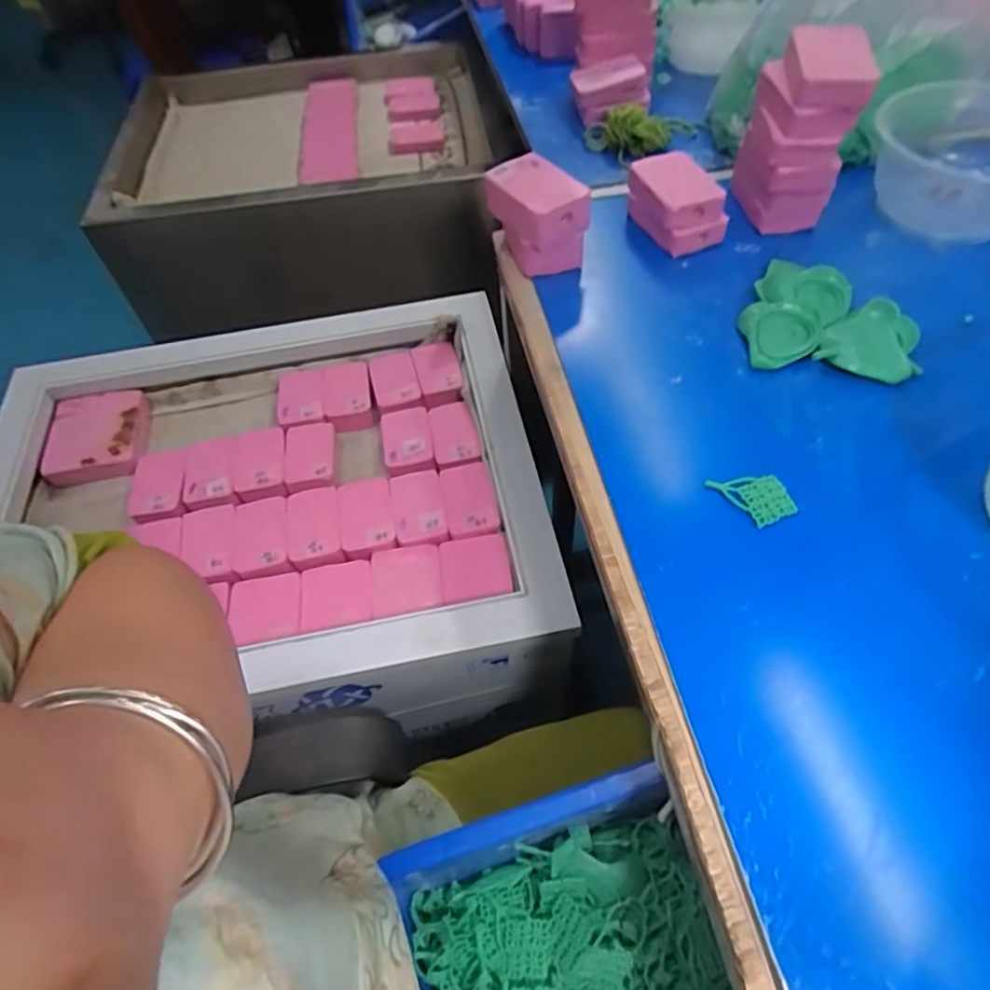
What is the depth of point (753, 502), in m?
0.334
